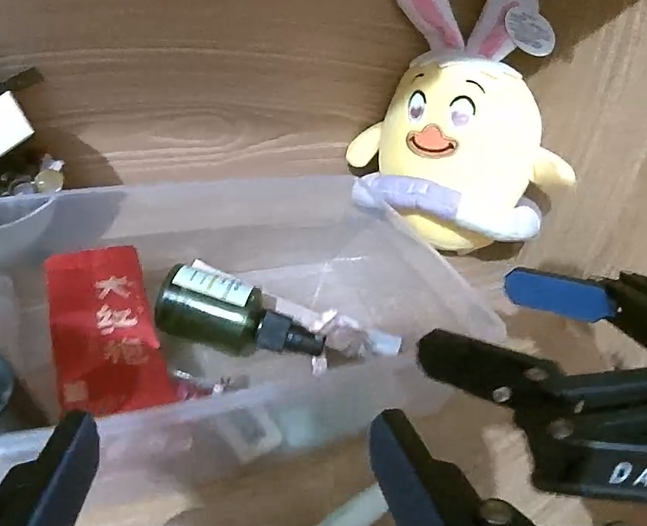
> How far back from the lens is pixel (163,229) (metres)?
approx. 0.280 metres
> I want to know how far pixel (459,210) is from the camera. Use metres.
approx. 0.351 metres
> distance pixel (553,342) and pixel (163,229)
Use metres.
approx. 0.328 metres
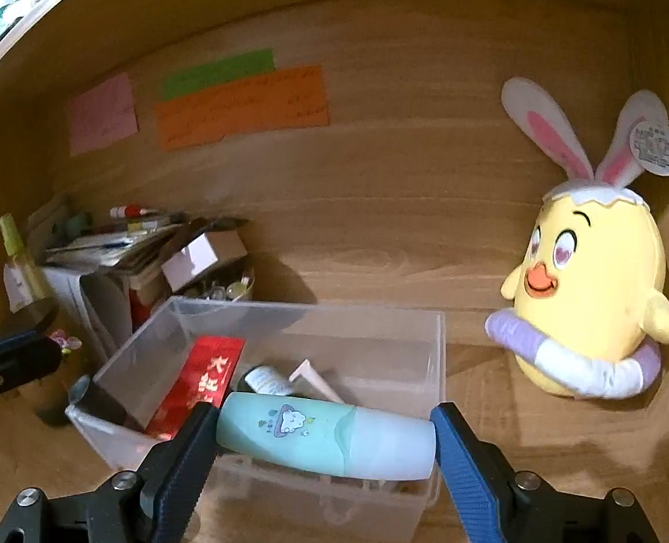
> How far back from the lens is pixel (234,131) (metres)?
approx. 0.361 metres
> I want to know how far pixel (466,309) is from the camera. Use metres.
approx. 0.392 metres
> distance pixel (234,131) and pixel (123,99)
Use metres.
approx. 0.172 metres
